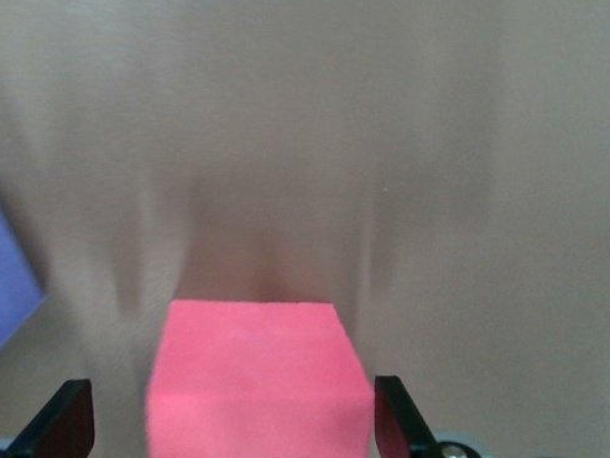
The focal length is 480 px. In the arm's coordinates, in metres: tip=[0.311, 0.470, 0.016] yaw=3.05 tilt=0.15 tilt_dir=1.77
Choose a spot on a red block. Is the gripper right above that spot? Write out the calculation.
Red block: pixel (256, 407)
Spot straight below the gripper: (233, 385)
Offset right in the picture ≈ 0.006 m
Offset up in the picture ≈ 0.019 m (as if seen from straight overhead; perspective puts the point's pixel below the landing spot)
Picture right, in the arm's axes = (cos(yaw), sin(yaw)) = (cos(3.05), sin(3.05)) = (-0.996, 0.091)
Picture up, in the arm's axes = (-sin(yaw), cos(yaw)) = (-0.091, -0.996)
Move = offset right · picture right + offset up · picture up = 0.006 · (-0.996, 0.091) + 0.019 · (-0.091, -0.996) = (-0.008, -0.018) m
Target = tip + move = (0.311, 0.470) + (-0.008, -0.018) = (0.303, 0.452) m
Distance to move = √((-0.008)² + (-0.018)²) = 0.01970 m
Lined up (within 0.02 m)? 0.01970 < 0.02, so yes
